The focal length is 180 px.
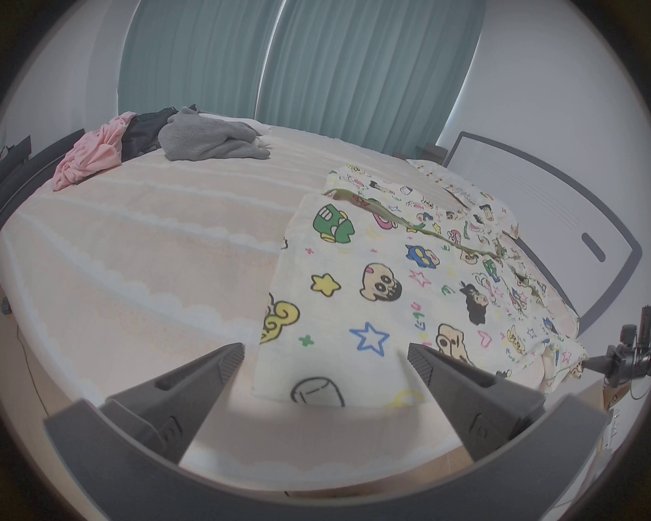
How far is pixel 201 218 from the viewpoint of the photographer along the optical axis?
154mm

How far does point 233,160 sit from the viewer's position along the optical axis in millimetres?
305

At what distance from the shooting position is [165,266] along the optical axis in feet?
0.34

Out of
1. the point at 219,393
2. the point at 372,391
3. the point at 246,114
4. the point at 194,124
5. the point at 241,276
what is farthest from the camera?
the point at 246,114

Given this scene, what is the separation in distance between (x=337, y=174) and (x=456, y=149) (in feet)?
4.80

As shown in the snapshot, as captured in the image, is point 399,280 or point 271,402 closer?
point 271,402

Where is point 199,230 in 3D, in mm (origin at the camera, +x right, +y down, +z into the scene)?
(-116, -29, 142)

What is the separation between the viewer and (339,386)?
0.275 ft

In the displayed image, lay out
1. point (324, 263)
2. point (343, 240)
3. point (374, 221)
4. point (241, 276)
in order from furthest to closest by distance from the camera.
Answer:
point (374, 221) > point (343, 240) > point (324, 263) > point (241, 276)

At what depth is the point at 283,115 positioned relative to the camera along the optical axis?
1.13 meters

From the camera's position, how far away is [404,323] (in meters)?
0.12

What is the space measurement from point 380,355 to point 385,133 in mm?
1758

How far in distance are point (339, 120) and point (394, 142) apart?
56.4 cm

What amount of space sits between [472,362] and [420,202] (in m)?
0.36

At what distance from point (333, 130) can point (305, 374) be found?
1638 millimetres

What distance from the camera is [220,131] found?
273 mm

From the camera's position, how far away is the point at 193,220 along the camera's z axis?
14.9cm

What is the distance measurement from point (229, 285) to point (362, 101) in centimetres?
167.3

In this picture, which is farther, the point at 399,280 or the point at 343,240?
the point at 343,240

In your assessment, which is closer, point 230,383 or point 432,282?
point 230,383

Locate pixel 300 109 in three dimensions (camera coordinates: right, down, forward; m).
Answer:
(-0.185, -1.193, 1.117)

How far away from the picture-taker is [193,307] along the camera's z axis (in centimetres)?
9.2

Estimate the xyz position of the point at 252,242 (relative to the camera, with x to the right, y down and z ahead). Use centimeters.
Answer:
(-6.3, -1.7, 14.9)
